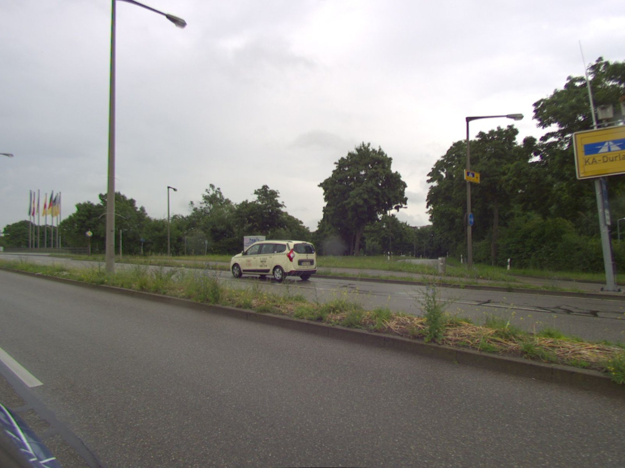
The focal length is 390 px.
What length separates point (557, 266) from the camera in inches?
1074

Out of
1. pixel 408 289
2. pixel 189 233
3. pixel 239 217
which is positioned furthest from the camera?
pixel 189 233

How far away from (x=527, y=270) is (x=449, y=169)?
17.0 metres

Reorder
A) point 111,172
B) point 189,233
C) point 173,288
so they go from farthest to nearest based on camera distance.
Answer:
point 189,233, point 111,172, point 173,288

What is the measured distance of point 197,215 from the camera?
67077 mm

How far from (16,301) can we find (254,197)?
44.7 m

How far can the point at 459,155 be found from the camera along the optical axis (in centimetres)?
4283

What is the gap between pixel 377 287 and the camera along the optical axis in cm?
1481

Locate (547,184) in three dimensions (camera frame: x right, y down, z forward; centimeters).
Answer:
(1559, -318, 2529)

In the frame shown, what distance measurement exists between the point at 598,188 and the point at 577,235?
5.56 m

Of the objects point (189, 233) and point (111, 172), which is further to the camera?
point (189, 233)

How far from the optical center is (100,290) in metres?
12.2

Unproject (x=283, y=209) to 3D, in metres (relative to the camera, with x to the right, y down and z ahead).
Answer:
(-4.08, -3.38, 55.21)

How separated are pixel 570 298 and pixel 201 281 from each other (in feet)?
34.5

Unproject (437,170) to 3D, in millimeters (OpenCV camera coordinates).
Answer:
(14882, -7351, 45951)

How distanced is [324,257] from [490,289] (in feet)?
19.4

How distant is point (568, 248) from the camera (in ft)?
84.4

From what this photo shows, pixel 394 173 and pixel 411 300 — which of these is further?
pixel 394 173

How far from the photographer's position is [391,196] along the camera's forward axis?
44.7m

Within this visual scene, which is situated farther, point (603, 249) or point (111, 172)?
point (603, 249)

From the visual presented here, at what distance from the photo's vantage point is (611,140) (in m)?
11.2

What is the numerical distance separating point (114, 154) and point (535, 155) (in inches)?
933

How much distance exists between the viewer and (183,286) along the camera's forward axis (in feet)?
37.1
